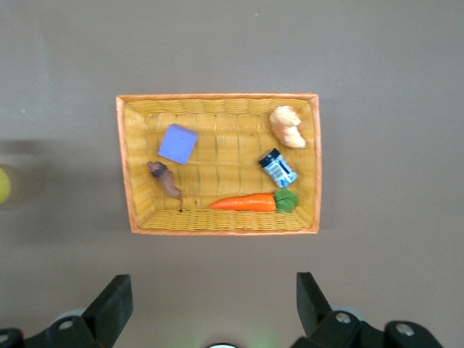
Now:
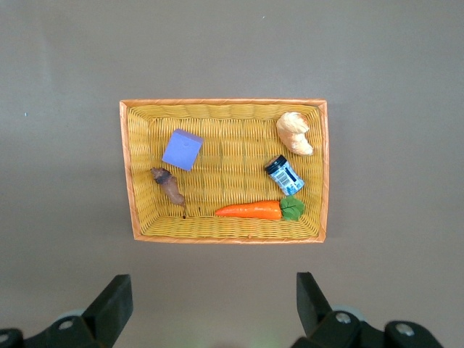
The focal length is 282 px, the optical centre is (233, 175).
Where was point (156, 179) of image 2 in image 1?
[152, 172]
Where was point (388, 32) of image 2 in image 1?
[378, 28]
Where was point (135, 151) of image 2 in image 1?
[132, 145]
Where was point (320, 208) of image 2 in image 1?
[313, 200]
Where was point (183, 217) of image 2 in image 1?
[180, 210]
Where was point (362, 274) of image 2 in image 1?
[355, 265]
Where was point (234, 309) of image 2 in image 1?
[230, 300]
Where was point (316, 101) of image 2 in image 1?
[308, 95]
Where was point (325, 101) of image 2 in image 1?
[316, 95]
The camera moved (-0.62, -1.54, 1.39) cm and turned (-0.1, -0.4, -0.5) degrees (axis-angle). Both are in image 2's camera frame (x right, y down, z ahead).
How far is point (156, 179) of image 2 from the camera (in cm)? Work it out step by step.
Same point in image 1: (152, 172)
Lens distortion: small
With the camera's turn undone = (152, 172) rotated by (0.1, 0.4, 0.5) degrees = (154, 171)
Disparity in y = 171 - 179 = -8 px, too small to triangulate
Depth ≈ 55.0 cm
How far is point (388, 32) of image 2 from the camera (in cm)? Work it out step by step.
Same point in image 1: (378, 28)
Lens distortion: small
With the camera's turn undone = (378, 28) rotated by (0.1, 0.4, 0.5) degrees = (382, 28)
Disparity in x = 382 - 388 = -6 px, too small to triangulate
Depth ≈ 55.6 cm
